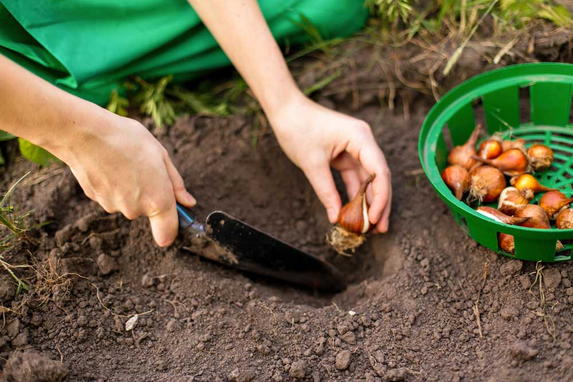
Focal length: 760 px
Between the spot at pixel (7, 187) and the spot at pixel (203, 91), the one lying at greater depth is the spot at pixel (203, 91).
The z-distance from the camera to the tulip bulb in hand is 62.1 cm.
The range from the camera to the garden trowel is 61.4 cm.
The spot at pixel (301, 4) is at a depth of 69.9 cm.
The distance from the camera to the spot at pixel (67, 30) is 63.6 cm.
